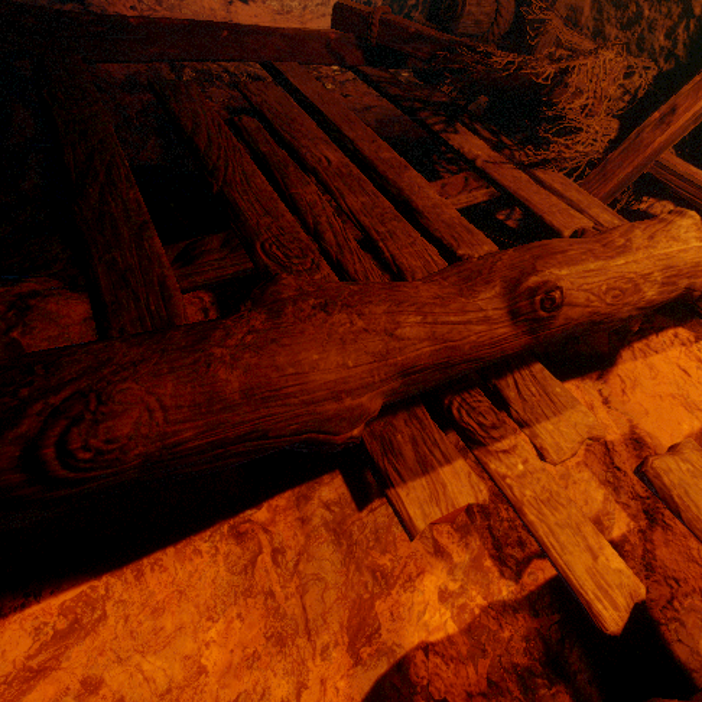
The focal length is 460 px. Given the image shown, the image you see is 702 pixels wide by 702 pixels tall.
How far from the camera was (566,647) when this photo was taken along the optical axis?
1514mm

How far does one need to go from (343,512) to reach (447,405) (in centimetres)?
49

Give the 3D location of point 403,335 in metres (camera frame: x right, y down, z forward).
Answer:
(0.13, -0.04, 1.15)

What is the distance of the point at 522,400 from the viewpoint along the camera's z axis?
1446mm

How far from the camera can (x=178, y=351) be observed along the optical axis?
94 centimetres

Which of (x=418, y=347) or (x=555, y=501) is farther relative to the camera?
(x=555, y=501)

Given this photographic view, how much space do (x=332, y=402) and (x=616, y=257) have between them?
46.7 inches

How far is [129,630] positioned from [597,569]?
1122mm

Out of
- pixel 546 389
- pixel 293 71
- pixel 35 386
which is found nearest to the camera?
pixel 35 386

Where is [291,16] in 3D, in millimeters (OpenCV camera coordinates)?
(-783, -4350, 5777)

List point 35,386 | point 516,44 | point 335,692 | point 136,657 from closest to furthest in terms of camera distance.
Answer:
point 35,386
point 136,657
point 335,692
point 516,44

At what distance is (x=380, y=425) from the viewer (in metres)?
1.27

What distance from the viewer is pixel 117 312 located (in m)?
1.32

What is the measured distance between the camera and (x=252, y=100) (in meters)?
2.54

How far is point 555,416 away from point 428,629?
75 centimetres

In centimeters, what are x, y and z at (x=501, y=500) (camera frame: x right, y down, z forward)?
(54, 53, 170)

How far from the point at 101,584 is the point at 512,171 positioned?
8.58 ft

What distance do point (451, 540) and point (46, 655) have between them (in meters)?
1.14

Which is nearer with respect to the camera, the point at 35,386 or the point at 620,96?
the point at 35,386

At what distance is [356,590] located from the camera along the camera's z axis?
4.66 ft

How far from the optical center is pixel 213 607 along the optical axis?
1.23 meters

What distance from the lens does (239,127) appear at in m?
2.30

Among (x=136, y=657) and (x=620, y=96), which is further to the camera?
(x=620, y=96)
